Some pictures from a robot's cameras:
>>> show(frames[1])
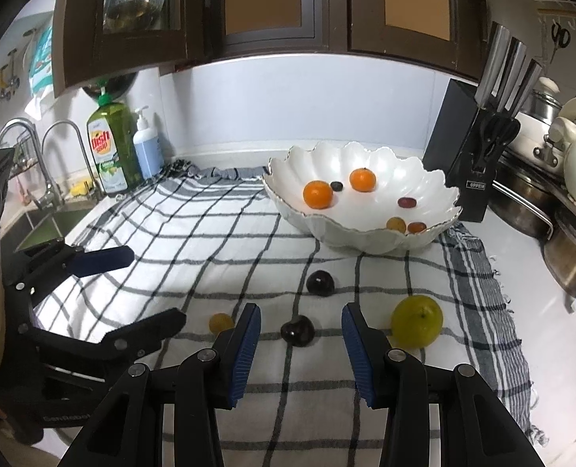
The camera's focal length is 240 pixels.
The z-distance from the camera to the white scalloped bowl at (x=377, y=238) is 22.5 cm.
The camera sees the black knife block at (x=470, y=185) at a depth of 30.5 cm.
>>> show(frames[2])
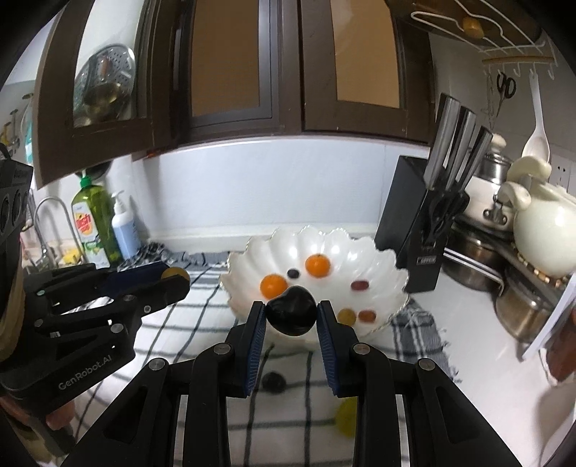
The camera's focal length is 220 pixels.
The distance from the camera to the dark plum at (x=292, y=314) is 11.4 cm.
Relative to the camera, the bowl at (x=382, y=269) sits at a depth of 35.5 cm.
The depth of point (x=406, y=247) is 33.0 cm.
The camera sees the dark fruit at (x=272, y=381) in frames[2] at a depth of 21.3 cm.
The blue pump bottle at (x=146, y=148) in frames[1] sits 44.7 cm from the camera.
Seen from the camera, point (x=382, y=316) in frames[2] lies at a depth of 27.1 cm.
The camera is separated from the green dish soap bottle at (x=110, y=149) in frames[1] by 40.7 cm.
